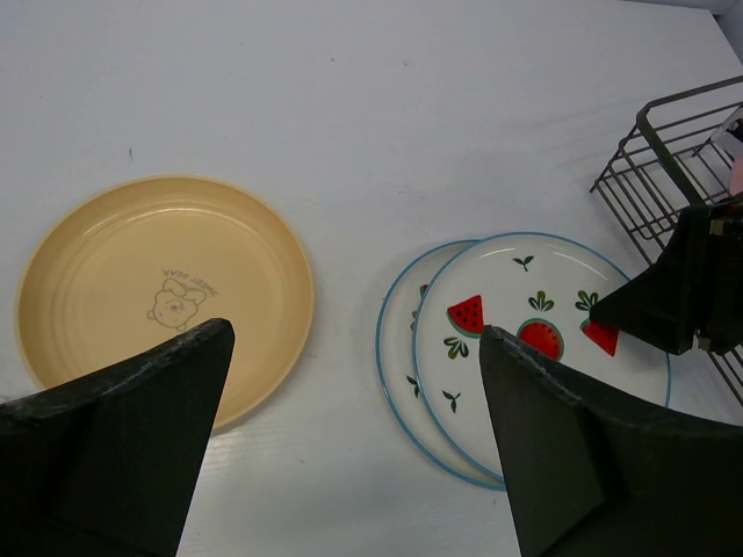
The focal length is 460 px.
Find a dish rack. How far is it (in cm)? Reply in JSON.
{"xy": [666, 167], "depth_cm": 37.4}
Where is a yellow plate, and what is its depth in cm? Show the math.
Position in the image: (164, 254)
Edges: (30, 261), (309, 325)
Size in the image = √((309 − 30)² + (325 − 261)²) = 286 px
True size ≈ 19.7 cm
Distance = focal length × true size / size in the image = 460 × 19.7 / 286 = 31.7 cm
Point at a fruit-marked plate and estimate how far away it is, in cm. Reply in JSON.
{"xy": [532, 284], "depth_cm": 39.6}
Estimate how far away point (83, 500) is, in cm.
7.5
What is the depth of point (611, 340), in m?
0.387
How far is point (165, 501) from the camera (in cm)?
10.5
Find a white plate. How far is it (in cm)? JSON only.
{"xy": [398, 310], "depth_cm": 36.7}
